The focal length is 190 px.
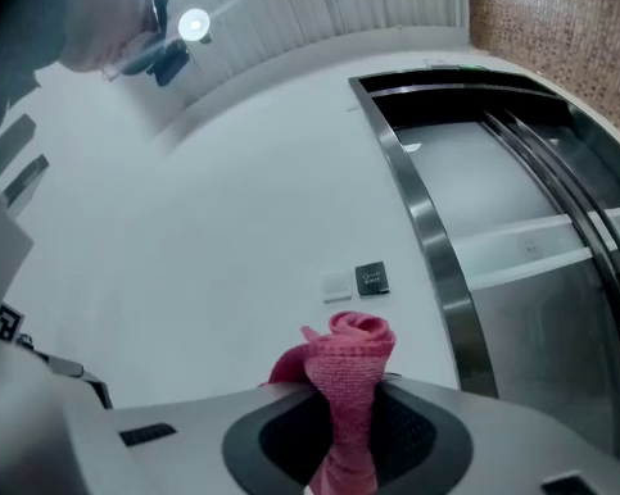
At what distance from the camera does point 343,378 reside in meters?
0.073

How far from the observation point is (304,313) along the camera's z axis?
0.568 m

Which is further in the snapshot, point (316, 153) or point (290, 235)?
point (316, 153)

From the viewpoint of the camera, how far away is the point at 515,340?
14.44 inches

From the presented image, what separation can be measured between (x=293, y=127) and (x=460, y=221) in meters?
1.285

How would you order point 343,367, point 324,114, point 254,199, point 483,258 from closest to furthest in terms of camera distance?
point 343,367
point 483,258
point 254,199
point 324,114

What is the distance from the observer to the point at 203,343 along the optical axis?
0.682 m

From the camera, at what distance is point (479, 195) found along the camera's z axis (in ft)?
2.317

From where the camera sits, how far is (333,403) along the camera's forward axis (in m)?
0.073

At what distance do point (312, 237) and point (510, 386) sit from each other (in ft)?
2.822

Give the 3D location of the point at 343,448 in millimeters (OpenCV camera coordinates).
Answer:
(12, 106, 70)

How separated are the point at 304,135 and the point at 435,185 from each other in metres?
0.866

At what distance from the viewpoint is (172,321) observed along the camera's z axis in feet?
2.727

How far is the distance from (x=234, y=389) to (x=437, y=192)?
3.855ft

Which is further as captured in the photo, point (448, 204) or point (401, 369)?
point (448, 204)

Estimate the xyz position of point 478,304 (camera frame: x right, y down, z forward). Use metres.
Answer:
(0.578, 0.186, 0.492)

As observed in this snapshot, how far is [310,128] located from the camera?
124.7 cm

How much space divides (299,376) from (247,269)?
72.2cm

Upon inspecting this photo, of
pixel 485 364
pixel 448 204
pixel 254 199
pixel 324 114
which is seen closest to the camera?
pixel 485 364

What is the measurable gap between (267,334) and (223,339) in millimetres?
198

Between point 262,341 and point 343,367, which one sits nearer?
point 343,367

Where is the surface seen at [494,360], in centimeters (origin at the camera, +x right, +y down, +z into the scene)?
(57.5, 35.1, 37.0)

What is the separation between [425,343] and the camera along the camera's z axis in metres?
0.381
